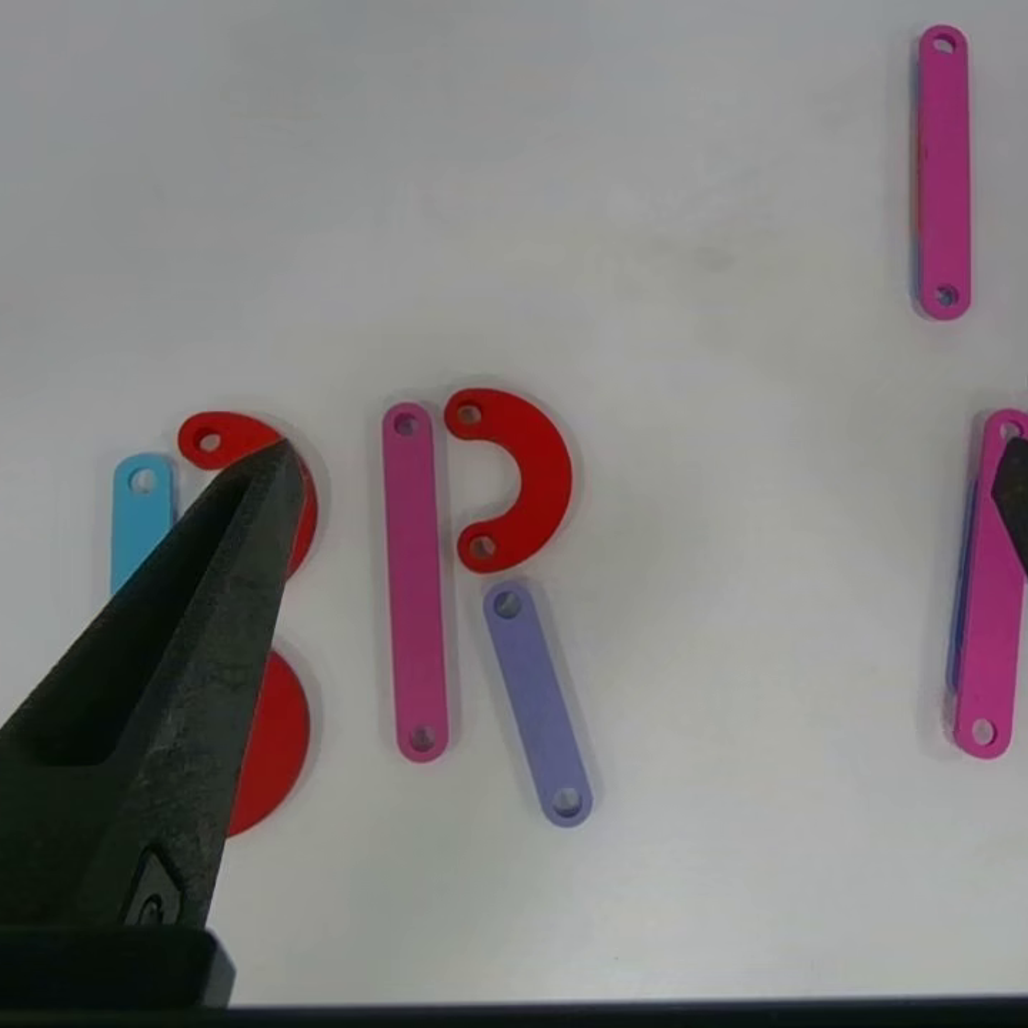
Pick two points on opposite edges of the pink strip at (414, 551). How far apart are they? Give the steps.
Real size ≈ 13.0 cm
Edge pixels: (407, 403), (424, 761)
Size in pixels = √((424 − 407)² + (761 − 403)²) = 358 px
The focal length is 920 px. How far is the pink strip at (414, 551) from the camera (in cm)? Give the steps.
Distance from the camera = focal length × real size / size in pixels = 920 × 13.0 / 358 = 33.4 cm
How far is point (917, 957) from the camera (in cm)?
31.8
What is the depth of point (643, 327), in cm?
36.2
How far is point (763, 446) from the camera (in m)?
0.35
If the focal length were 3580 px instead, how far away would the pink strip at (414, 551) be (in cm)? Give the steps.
Distance from the camera = focal length × real size / size in pixels = 3580 × 13.0 / 358 = 130.0 cm
